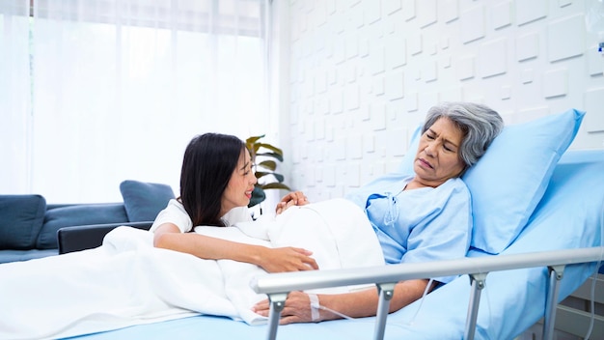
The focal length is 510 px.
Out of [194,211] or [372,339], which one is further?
[194,211]

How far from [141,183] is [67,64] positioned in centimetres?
127

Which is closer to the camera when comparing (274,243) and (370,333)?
(370,333)

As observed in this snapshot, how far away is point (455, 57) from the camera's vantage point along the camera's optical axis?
249 centimetres

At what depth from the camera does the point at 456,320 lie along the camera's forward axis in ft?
4.01

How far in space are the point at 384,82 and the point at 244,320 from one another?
219cm

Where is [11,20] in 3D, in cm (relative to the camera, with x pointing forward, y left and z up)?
(403, 231, 118)

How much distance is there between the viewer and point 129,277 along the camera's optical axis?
129cm

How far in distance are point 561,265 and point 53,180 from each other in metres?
3.95

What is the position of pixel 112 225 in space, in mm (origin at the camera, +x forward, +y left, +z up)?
(2582, 964, -282)

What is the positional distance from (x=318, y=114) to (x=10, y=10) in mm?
2589

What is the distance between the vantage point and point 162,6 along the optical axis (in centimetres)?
441

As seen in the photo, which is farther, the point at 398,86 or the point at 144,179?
the point at 144,179

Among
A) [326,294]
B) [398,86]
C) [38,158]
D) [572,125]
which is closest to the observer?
[326,294]

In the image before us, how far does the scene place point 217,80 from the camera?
4.54 m

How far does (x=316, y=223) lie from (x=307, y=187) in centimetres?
276

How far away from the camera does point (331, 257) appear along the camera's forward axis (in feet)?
4.56

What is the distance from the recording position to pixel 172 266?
1.28 m

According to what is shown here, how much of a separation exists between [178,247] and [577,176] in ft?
3.87

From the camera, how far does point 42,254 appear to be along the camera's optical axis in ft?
10.3

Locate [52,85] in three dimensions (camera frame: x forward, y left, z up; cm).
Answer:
(414, 203, 69)

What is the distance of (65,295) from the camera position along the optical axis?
1.21 m

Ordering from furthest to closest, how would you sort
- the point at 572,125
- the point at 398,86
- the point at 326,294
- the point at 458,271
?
the point at 398,86 → the point at 572,125 → the point at 326,294 → the point at 458,271
